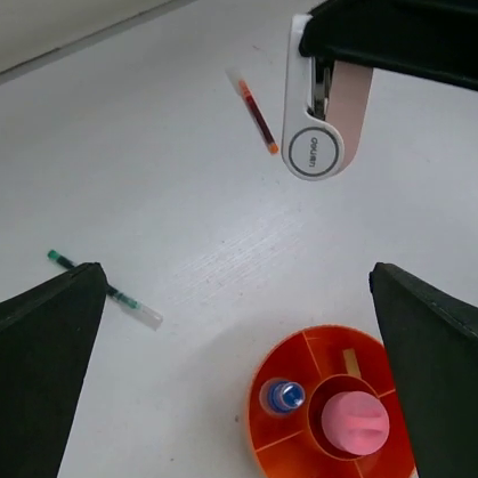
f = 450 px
Would you say the blue-capped bottle is less than 11 cm from the gripper's fingertips?

no

How far left or right of the fingertips is the round orange tray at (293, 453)?

Measured sideways from the fingers, the position of the round orange tray is 3.6 cm to the right.

